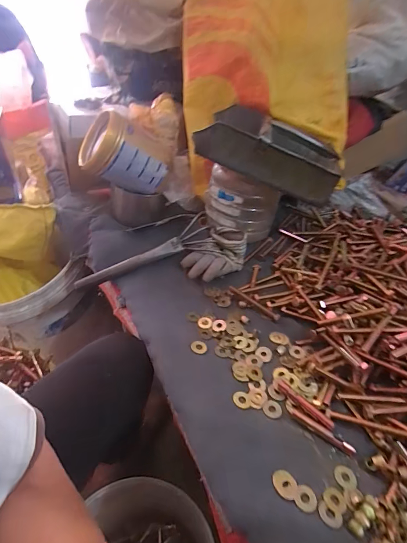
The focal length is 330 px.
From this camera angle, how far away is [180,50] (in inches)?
32.47

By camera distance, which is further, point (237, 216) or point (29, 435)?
point (237, 216)

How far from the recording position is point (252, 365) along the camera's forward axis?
1.657ft

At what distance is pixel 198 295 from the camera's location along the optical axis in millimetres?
624

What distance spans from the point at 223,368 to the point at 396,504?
246mm

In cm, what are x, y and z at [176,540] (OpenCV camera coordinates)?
(-4.8, 48.1, 62.2)

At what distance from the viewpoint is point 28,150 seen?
138.4 cm

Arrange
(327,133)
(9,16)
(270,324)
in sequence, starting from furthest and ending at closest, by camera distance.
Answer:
1. (9,16)
2. (327,133)
3. (270,324)

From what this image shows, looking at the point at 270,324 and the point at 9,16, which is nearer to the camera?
the point at 270,324

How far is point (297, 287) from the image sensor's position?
59.8cm

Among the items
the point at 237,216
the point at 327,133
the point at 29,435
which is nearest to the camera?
the point at 29,435

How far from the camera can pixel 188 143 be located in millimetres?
827

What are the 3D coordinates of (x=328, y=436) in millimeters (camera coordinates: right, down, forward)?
(157, 205, 426)

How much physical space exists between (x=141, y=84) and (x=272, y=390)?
892mm

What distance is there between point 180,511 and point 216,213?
21.57 inches

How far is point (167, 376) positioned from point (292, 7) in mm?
841

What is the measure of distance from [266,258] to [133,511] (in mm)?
518

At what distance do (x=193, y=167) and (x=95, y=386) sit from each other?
56.7 cm

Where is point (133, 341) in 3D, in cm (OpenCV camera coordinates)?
(-11.2, 11.2, 54.3)

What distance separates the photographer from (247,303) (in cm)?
60.6

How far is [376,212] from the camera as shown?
2.962 feet

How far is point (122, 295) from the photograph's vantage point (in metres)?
0.624
